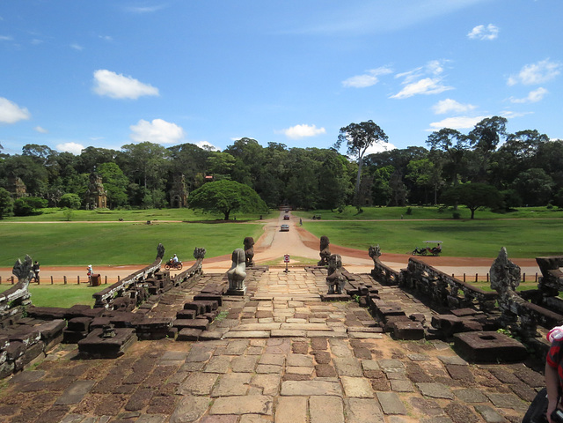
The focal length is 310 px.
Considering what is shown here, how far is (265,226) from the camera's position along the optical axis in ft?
147

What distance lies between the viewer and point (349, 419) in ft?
13.9

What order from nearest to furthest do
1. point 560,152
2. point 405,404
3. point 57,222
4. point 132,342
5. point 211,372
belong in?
point 405,404, point 211,372, point 132,342, point 57,222, point 560,152

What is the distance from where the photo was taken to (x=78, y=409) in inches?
181

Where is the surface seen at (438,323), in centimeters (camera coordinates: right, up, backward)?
(357, -255, -707)

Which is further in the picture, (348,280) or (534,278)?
(534,278)

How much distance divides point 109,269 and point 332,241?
20.7m

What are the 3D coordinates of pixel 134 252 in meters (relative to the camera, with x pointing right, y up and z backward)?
(-12.79, -3.55, -26.95)

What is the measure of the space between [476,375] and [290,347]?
3350 mm

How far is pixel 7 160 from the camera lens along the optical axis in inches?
2916

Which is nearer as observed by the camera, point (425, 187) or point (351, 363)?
point (351, 363)

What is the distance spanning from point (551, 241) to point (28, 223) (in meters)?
67.5

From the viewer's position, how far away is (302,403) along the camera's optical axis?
4.59m

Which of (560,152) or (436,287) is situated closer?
(436,287)

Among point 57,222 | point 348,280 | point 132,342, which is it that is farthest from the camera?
point 57,222

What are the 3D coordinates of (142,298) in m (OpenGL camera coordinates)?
(-4.99, -3.10, -11.12)

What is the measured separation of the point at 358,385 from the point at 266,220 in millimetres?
49345

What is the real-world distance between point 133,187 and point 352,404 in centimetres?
8212

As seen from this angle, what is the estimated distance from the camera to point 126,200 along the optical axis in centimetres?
7481

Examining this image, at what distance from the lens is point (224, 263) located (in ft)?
74.8

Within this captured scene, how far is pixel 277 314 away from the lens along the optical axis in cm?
899

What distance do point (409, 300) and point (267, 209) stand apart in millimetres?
48136

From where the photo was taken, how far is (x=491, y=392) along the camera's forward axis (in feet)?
16.0
